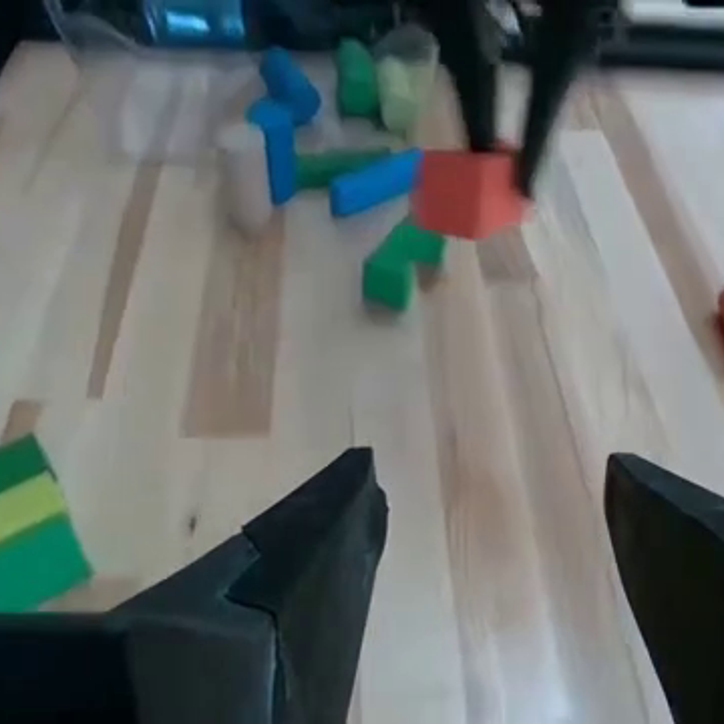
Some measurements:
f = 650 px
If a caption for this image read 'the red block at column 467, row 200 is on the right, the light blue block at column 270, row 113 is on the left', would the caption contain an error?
No.
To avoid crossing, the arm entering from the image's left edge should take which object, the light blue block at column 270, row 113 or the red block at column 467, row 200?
The light blue block.
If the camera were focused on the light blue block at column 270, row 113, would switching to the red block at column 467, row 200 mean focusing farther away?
No.
